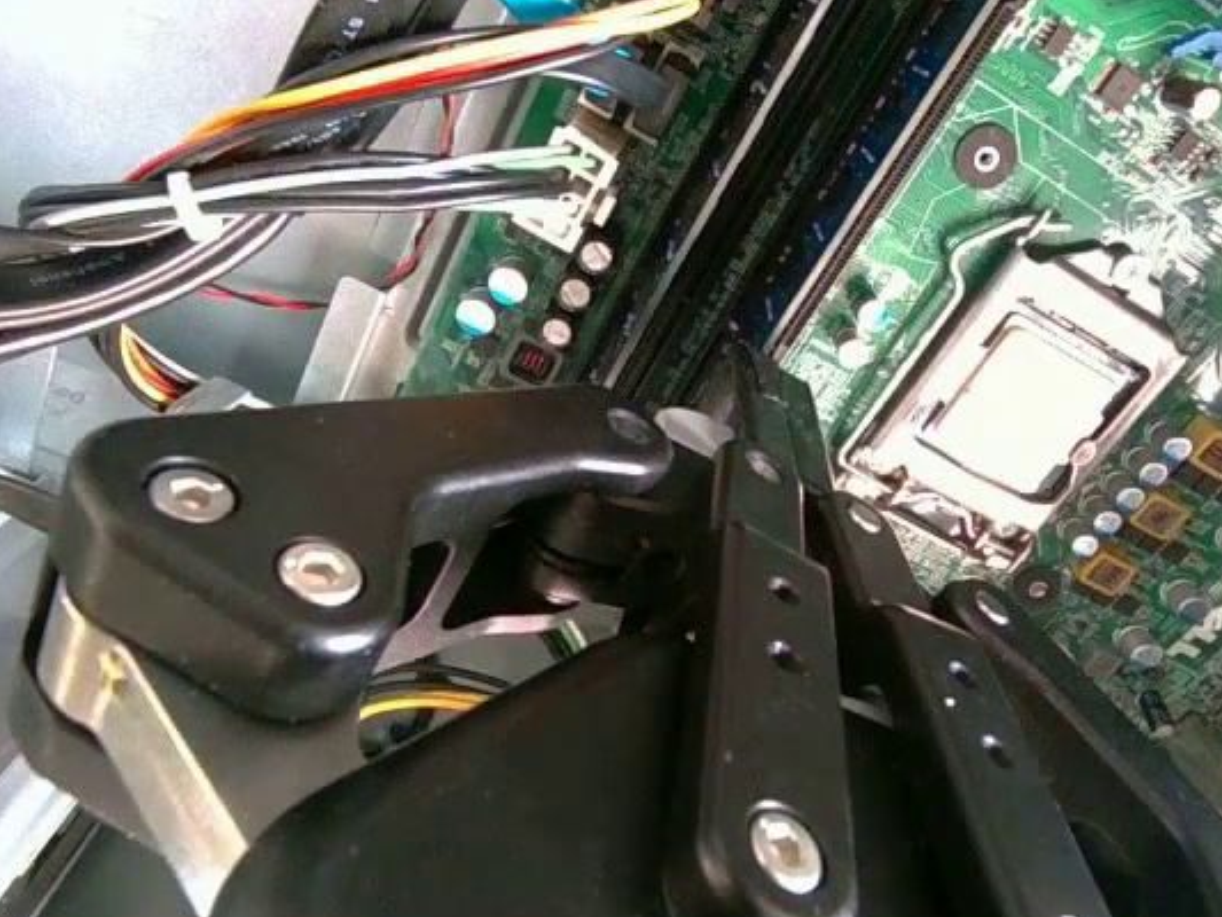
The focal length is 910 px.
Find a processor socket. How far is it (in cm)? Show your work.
Position in the image: (1023, 388)
Edge pixels: (910, 523), (1129, 264)
Size in the image = √((1129 - 910)² + (523 - 264)²) = 339 px
True size ≈ 7.1 cm
Depth = focal length · true size / size in the image = 910 · 7.1 / 339 = 19.1 cm
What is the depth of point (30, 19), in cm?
17.8
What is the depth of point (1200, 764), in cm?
24.9
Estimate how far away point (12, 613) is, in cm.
13.9
